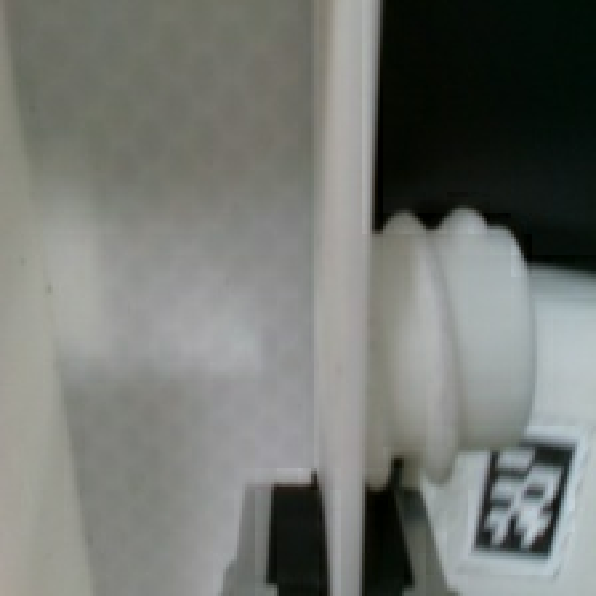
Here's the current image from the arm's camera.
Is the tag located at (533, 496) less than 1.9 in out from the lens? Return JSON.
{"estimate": false}
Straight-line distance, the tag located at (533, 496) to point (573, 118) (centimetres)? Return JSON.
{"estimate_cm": 4.9}
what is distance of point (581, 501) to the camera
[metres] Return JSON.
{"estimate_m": 0.099}
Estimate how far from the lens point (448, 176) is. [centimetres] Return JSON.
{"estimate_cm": 9.3}
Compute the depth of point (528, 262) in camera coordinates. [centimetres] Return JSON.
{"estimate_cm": 9.8}
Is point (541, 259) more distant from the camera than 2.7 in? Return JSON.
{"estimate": true}
